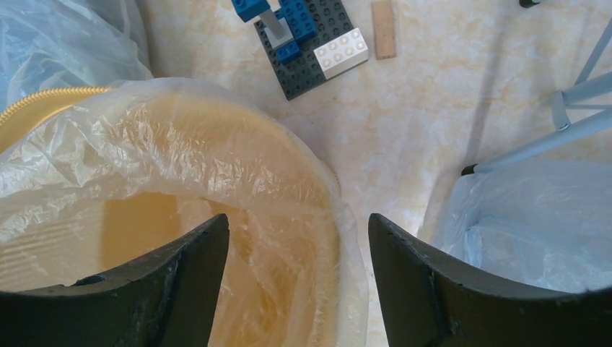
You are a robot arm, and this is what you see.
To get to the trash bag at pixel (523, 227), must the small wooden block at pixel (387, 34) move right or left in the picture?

right

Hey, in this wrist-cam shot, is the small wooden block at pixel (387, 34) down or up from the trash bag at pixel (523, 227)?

up

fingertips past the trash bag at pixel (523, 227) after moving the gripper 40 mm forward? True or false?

false

